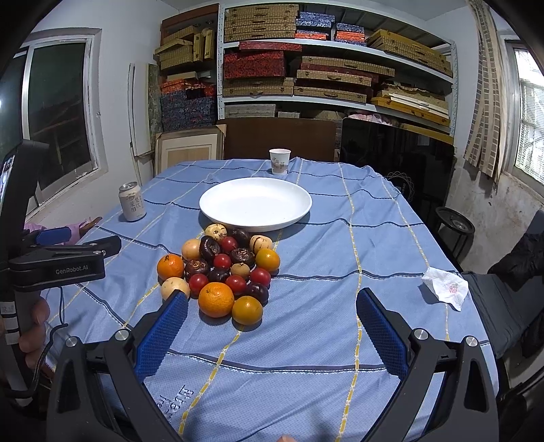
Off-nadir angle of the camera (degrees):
59 deg
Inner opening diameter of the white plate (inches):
9.6 in
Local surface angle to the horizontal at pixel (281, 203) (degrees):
4 deg
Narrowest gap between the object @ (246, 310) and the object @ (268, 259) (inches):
2.7 in
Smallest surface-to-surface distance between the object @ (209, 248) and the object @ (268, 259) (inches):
2.7 in
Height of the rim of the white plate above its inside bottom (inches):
1.2 in
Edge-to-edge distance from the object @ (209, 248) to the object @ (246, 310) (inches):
4.1 in
